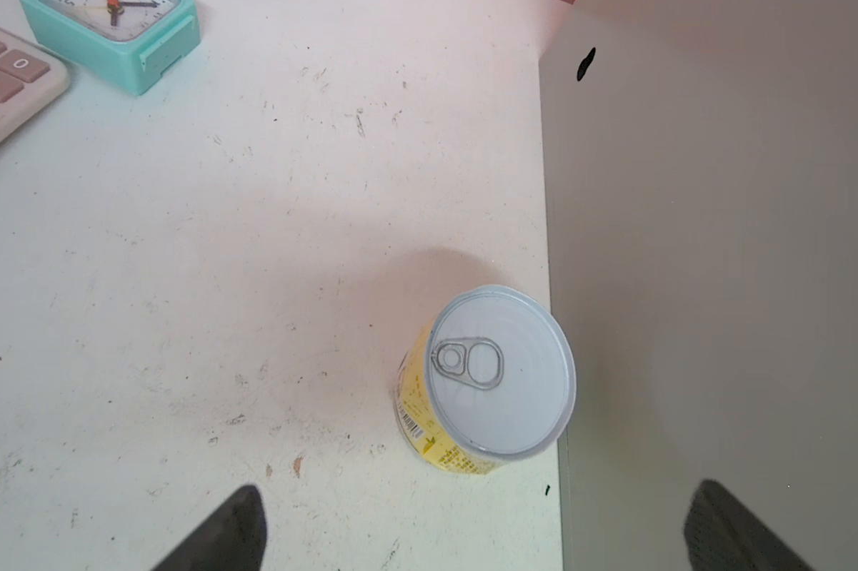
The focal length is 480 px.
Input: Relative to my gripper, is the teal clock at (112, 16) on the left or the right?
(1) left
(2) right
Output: (1) left
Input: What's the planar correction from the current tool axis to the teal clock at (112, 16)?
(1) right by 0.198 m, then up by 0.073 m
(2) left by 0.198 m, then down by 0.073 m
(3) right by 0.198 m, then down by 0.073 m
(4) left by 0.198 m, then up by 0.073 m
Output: (4) left by 0.198 m, then up by 0.073 m
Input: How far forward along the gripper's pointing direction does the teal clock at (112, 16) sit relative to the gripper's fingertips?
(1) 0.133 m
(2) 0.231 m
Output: (2) 0.231 m
